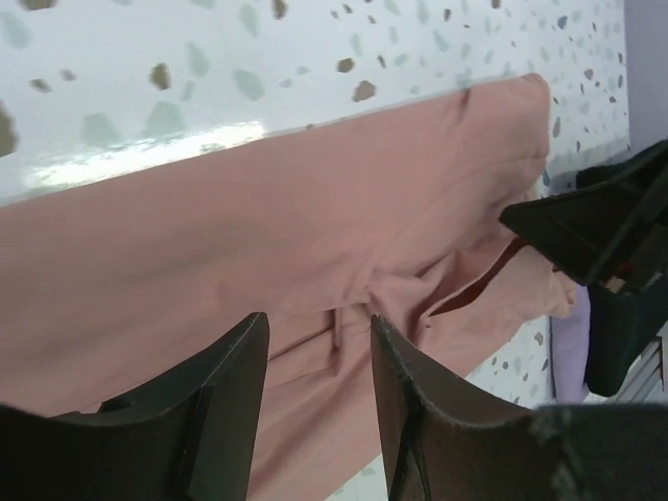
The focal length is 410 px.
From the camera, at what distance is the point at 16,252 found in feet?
0.562

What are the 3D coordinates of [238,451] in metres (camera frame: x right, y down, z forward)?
(-0.026, 0.049, 0.101)

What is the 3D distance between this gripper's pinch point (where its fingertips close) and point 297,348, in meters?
0.112

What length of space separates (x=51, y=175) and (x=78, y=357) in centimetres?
8.3

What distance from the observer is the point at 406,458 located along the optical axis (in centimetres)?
7.5

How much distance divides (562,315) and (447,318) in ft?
0.582

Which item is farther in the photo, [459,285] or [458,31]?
[458,31]

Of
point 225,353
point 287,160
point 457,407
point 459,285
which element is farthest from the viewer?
point 459,285

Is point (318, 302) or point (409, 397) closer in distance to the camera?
point (409, 397)

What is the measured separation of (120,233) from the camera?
193mm

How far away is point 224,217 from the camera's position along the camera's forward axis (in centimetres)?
22.0

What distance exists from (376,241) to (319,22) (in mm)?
139

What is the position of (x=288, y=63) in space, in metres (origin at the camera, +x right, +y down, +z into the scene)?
(-0.031, -0.112, 0.237)

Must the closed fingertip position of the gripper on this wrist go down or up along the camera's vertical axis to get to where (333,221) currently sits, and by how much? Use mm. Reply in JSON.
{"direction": "up", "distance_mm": 44}

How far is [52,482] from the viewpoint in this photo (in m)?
0.040

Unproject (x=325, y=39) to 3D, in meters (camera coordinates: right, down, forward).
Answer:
(-0.010, -0.133, 0.249)

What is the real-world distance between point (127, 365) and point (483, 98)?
0.980 ft

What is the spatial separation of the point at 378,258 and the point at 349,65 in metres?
0.126

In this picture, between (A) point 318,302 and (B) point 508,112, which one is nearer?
(A) point 318,302

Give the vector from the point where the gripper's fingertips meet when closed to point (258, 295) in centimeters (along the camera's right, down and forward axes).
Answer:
(-3.9, 0.0, 8.7)

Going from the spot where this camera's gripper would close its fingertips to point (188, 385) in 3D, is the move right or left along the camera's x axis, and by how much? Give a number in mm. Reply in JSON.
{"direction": "left", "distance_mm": 23}

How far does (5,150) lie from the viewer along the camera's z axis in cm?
16.7

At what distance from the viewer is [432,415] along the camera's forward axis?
0.062 metres

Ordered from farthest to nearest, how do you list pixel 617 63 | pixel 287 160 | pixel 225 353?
pixel 617 63, pixel 287 160, pixel 225 353

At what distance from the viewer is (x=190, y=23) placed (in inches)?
8.03

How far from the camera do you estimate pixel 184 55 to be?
8.02 inches

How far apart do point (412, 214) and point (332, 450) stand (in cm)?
17.1
